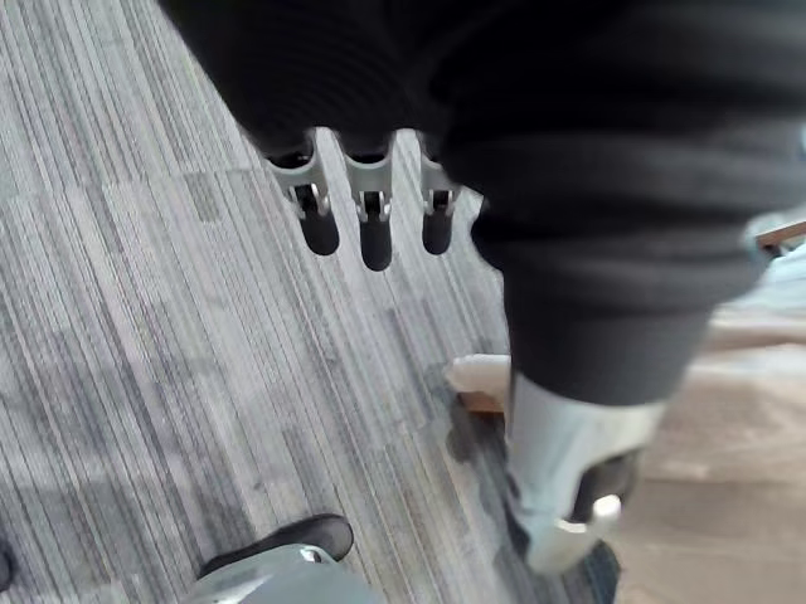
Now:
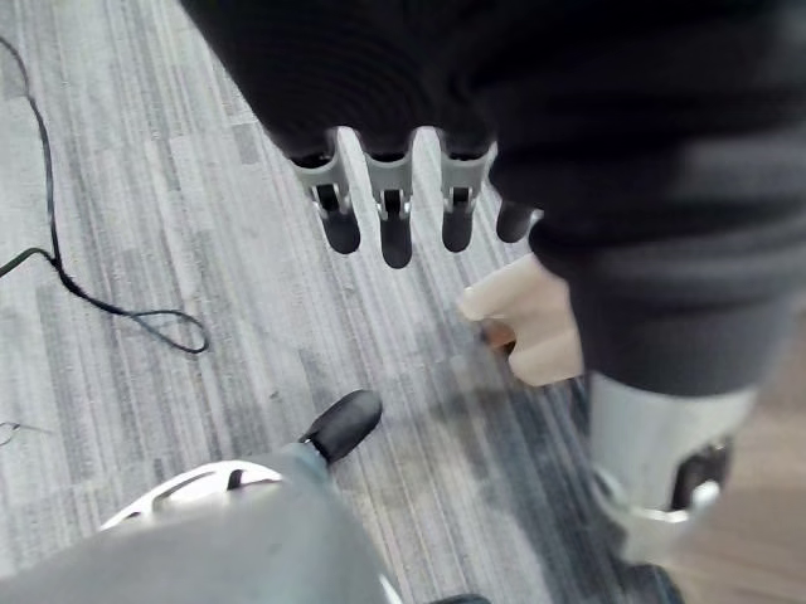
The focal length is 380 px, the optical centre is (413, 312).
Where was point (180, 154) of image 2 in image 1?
[121, 204]
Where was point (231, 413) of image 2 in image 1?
[210, 514]
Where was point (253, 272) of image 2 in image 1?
[224, 347]
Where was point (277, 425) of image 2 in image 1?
[264, 518]
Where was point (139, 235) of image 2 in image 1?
[72, 311]
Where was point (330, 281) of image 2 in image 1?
[311, 352]
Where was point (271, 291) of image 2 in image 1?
[246, 368]
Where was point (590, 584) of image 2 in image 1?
out of view
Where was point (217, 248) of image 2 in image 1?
[177, 322]
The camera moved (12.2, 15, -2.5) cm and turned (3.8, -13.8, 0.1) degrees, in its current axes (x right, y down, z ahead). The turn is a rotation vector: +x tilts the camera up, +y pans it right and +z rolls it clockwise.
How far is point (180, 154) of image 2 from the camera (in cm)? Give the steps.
In image 1: (121, 204)
Lens distortion: small
With the camera's turn undone = (121, 204) rotated by (-3.8, 13.8, -0.1) degrees = (249, 244)
Shift in y = 244 - 154 = 90 px
Pixels from centre = 244 - 312 = -68 px
Depth = (focal length * move down - pixels from centre * move ahead) / shift = (380 * 15 - (-68) * (-2.5)) / 90 = (5700 - 170) / 90 = 5530 / 90 = 61.4 cm
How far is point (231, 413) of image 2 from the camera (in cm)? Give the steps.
In image 1: (210, 514)
Lens distortion: small
With the camera's turn undone = (210, 514) rotated by (-3.8, 13.8, -0.1) degrees = (311, 527)
Shift in y = 527 - 413 = 114 px
Pixels from centre = 527 - 312 = 215 px
Depth = (focal length * move down - pixels from centre * move ahead) / shift = (380 * 15 - 215 * (-2.5)) / 114 = (5700 - (-537.5)) / 114 = 6237.5 / 114 = 54.7 cm
